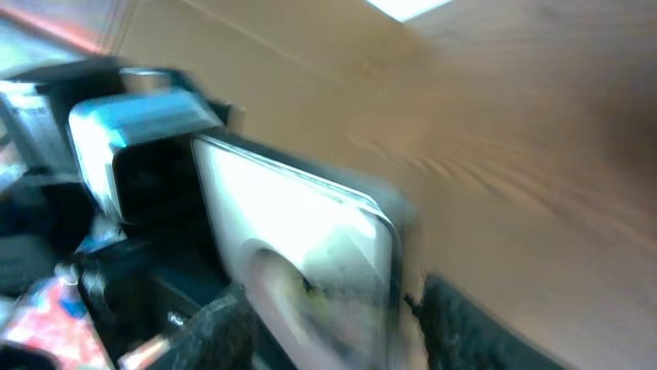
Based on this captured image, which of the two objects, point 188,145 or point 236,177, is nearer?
point 236,177

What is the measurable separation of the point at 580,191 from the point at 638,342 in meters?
0.125

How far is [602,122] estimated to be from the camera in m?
0.304

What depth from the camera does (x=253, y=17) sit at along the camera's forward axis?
2.629ft

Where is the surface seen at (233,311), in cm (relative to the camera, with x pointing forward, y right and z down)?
(7.5, -2.1, 2.9)

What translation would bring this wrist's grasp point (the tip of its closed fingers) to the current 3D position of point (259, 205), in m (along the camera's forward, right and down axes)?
(0.001, -0.019, -0.029)

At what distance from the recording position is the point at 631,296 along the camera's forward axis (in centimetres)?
24.0

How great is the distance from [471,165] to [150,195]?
0.400m

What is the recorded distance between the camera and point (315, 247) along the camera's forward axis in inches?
3.28

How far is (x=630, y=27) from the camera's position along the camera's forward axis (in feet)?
1.029

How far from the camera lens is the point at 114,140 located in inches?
4.18

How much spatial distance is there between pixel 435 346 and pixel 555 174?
0.337 meters

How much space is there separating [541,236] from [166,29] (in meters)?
0.838

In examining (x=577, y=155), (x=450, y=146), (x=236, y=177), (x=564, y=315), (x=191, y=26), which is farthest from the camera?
(x=191, y=26)

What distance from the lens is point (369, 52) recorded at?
902 mm

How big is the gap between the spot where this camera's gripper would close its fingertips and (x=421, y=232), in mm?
404

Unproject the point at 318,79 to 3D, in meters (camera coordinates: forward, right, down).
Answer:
(0.888, -0.018, -0.277)

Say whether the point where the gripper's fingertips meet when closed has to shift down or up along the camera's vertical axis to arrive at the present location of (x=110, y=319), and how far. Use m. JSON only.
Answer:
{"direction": "down", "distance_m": 0.020}

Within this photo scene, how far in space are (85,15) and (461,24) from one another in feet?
2.757

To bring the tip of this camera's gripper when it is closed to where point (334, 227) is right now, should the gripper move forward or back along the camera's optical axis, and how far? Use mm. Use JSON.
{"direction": "back", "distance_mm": 20}

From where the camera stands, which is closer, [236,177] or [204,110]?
[236,177]

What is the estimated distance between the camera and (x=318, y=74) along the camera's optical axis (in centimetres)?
88.5

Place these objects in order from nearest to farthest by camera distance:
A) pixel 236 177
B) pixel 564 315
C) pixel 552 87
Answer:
pixel 236 177 < pixel 564 315 < pixel 552 87

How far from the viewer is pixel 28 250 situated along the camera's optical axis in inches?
7.56

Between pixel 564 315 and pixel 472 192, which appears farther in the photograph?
pixel 472 192

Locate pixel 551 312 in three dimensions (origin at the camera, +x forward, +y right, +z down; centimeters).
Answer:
(28.3, 19.4, 11.1)

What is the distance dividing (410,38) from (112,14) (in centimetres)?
66.9
